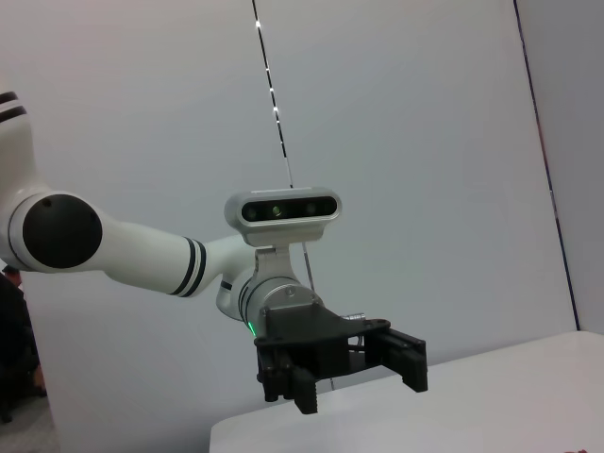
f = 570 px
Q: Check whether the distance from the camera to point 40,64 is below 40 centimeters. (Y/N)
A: N
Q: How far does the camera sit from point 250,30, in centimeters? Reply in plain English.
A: The estimated depth of point 250,30 from the camera is 86.0 centimeters.
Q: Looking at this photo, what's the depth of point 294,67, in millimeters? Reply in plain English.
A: The camera is separated from point 294,67 by 872 millimeters.
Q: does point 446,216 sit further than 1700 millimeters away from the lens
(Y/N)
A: N
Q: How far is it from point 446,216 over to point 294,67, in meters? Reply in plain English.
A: Point 446,216 and point 294,67 sit about 0.332 meters from each other.
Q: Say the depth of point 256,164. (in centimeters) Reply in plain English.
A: Point 256,164 sits 86.9 centimeters from the camera.
